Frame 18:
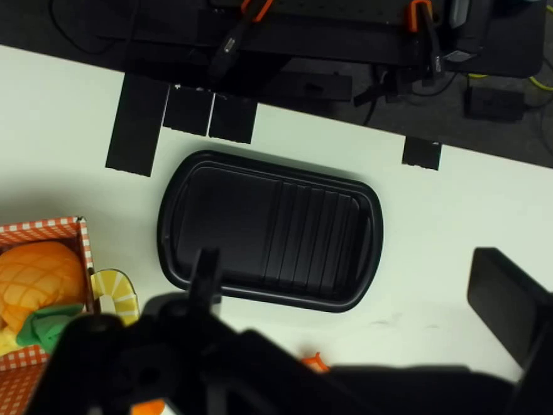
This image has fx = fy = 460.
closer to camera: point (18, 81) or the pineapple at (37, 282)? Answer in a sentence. The pineapple at (37, 282) is the nearer one.
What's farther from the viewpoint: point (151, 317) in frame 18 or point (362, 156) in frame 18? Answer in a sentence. My answer is point (362, 156) in frame 18.
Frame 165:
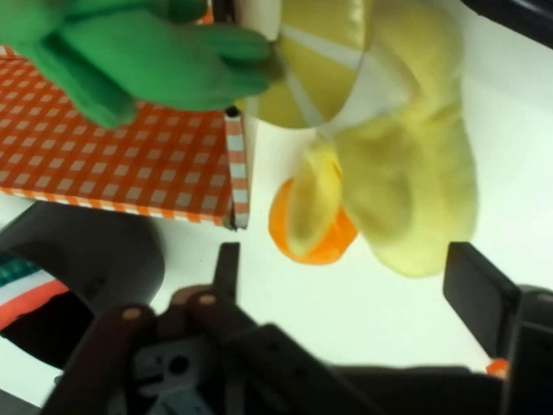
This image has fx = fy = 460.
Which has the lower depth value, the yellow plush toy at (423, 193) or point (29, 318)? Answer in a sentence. I'd say the yellow plush toy at (423, 193).
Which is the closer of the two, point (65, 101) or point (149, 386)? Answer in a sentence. The closer one is point (149, 386).
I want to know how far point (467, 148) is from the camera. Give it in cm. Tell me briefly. Maybe 21 cm.
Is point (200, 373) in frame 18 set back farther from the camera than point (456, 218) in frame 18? No
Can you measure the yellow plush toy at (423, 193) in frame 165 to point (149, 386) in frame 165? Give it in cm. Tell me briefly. Estimated: 14 cm.
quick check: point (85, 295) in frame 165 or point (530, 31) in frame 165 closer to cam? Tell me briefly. Looks like point (530, 31) in frame 165.
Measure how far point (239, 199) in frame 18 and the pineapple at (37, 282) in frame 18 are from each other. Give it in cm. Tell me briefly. Best guess: 22 cm.
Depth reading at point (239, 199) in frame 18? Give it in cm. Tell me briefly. Maybe 52 cm.
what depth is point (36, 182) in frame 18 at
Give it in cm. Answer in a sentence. Its depth is about 48 cm.
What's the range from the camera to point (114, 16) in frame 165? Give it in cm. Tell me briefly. 9 cm.
